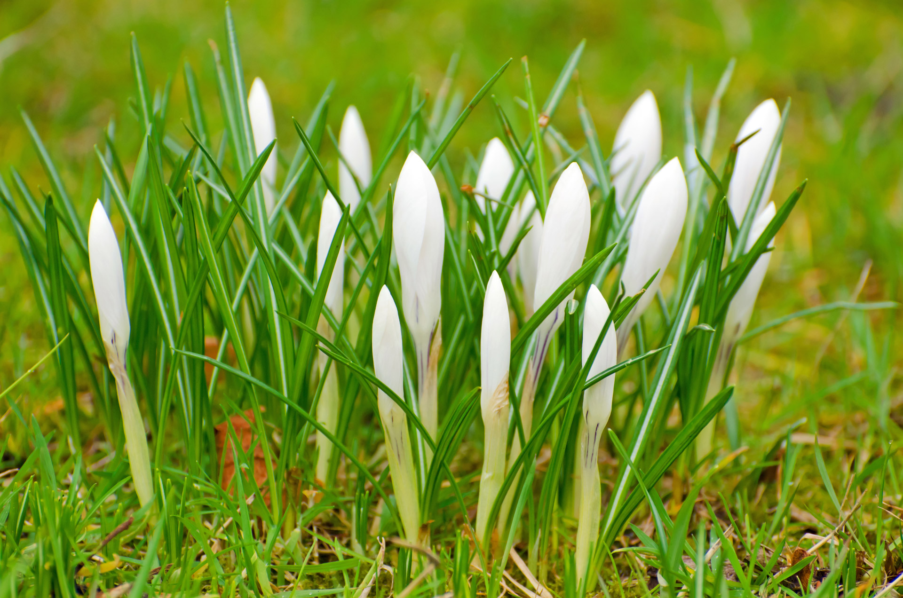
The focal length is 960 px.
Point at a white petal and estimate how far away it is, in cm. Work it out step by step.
Position in the image: (419, 246)
Endpoints: (415, 153), (423, 343)
Size in pixels = sqrt((423 - 415)^2 + (343 - 153)^2) = 190 px
Actual size ≈ 4.8 cm
Distance = focal length * actual size / size in pixels = 960 * 4.8 / 190 = 24.3 cm
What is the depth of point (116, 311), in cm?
25.6
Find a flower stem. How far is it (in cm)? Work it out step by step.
Position in the image: (493, 457)
Endpoints: (480, 542), (506, 378)
Size in pixels = sqrt((506 - 480)^2 + (542 - 378)^2) = 166 px
Actual size ≈ 4.4 cm
Distance = focal length * actual size / size in pixels = 960 * 4.4 / 166 = 25.4 cm
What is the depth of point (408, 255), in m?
0.24
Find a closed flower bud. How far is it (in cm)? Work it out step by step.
Position in the image: (117, 344)
Endpoints: (96, 203), (145, 504)
Size in pixels = sqrt((145 - 96)^2 + (504 - 203)^2) = 305 px
Actual size ≈ 8.2 cm
Distance = focal length * actual size / size in pixels = 960 * 8.2 / 305 = 25.8 cm
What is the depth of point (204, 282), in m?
0.26
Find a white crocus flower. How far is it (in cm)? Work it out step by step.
Position in the image: (550, 276)
Endpoints: (504, 520), (577, 165)
Size in pixels = sqrt((577 - 504)^2 + (520 - 165)^2) = 362 px
Actual size ≈ 9.0 cm
Distance = focal length * actual size / size in pixels = 960 * 9.0 / 362 = 23.9 cm
